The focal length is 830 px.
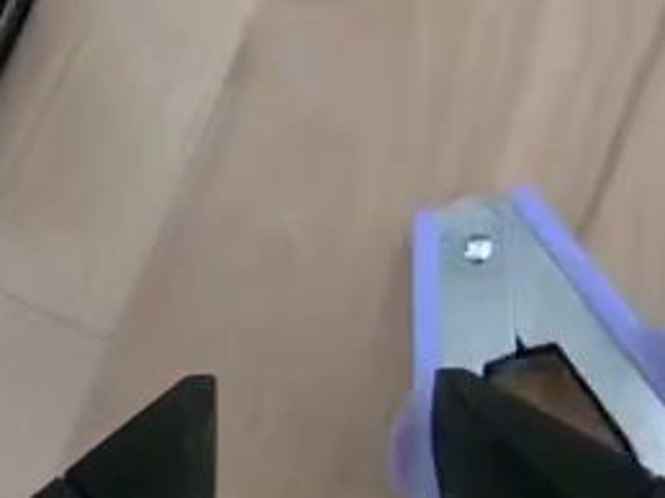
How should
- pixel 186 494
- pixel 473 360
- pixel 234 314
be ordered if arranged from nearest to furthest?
pixel 186 494, pixel 473 360, pixel 234 314

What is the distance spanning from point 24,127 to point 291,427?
2.88 inches

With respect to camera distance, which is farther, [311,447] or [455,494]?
[311,447]

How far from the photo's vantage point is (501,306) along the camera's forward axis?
0.391 feet

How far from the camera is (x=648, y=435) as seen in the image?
11.0 centimetres

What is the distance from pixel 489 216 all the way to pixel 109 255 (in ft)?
0.210

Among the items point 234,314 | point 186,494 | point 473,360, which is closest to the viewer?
point 186,494

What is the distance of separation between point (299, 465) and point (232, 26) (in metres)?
0.077

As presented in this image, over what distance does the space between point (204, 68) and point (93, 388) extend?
0.059m

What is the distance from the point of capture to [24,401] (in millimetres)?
138

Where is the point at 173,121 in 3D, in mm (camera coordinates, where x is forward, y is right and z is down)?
(146, -28, -22)

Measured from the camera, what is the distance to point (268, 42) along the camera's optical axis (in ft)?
0.482

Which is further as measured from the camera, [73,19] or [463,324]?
[73,19]

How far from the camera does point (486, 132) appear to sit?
0.139m

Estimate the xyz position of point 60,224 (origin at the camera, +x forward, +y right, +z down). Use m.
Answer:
(0.144, -0.049, -0.004)

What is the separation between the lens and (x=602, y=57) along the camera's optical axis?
0.140 metres

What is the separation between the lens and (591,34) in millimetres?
141

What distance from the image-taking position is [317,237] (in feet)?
0.454

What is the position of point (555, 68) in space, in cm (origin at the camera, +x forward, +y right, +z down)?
(14.1, 3.6, -2.9)

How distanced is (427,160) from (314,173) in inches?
0.74

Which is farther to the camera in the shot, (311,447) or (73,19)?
(73,19)

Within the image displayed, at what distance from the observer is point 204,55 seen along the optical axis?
148 mm
